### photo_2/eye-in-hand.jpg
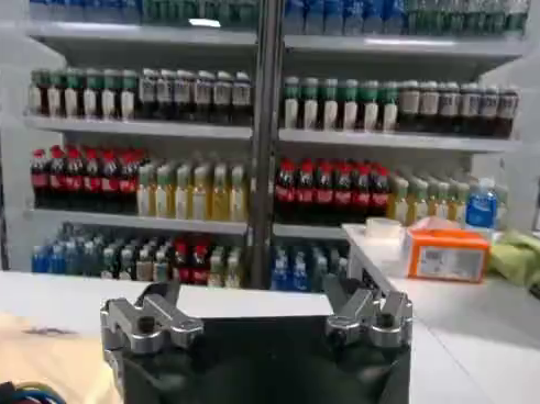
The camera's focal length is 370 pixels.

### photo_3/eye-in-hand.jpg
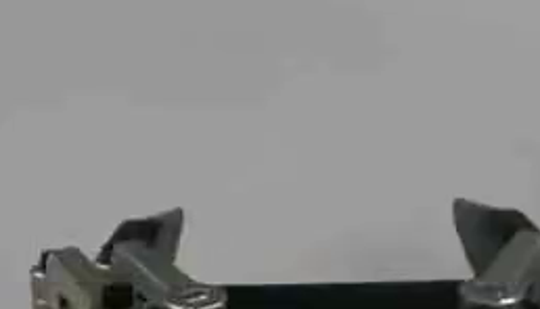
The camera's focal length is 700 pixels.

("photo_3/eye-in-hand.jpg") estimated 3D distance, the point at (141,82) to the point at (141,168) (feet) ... 0.3
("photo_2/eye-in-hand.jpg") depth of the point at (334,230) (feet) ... 4.4
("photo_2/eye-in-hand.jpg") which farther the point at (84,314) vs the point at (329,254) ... point at (329,254)
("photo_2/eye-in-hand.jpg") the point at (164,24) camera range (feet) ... 4.6
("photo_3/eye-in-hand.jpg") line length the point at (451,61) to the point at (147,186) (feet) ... 0.7
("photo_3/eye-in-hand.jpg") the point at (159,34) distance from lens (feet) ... 1.6
